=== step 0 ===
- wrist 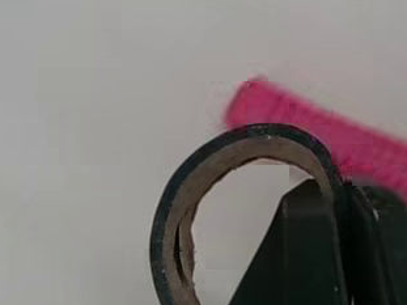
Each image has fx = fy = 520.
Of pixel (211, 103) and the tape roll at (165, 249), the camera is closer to the tape roll at (165, 249).
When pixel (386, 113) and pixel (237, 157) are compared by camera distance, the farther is pixel (386, 113).
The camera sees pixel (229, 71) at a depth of 20.1 cm.
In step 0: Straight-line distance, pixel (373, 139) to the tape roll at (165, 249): 10.4 cm.
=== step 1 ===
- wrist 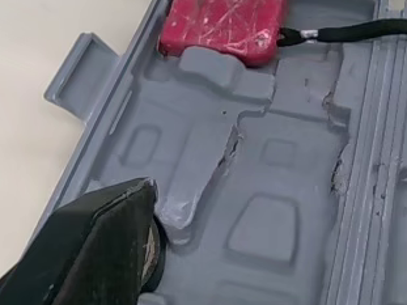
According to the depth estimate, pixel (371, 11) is 26.3 cm from the camera.
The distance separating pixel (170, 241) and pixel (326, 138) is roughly 8.4 cm.
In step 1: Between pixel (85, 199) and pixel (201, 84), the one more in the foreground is pixel (85, 199).
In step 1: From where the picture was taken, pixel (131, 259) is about 9.0 cm away.
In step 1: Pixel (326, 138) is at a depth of 23.4 cm.
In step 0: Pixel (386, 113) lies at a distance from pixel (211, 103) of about 6.6 cm.
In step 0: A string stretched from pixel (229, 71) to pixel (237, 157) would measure 11.2 cm.
